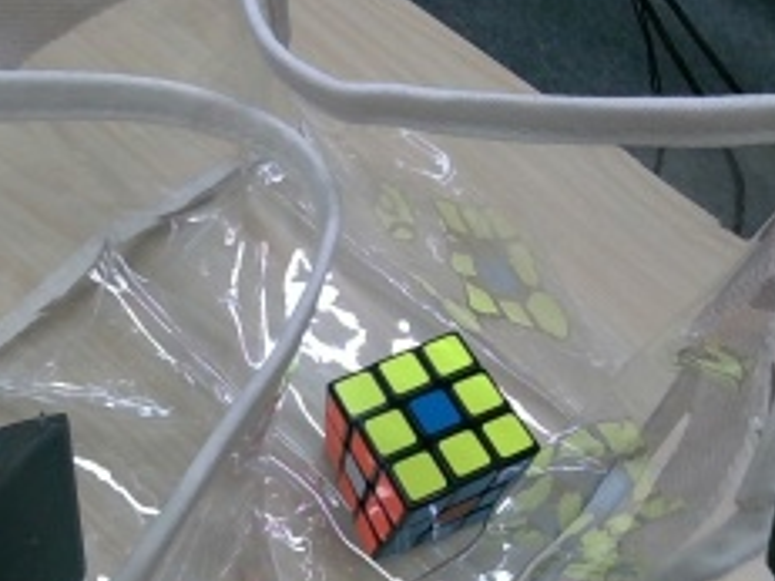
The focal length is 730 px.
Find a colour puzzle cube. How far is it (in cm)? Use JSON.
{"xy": [431, 448], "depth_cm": 25.7}
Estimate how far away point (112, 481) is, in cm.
29.8
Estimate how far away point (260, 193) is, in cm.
36.7
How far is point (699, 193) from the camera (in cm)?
125.1
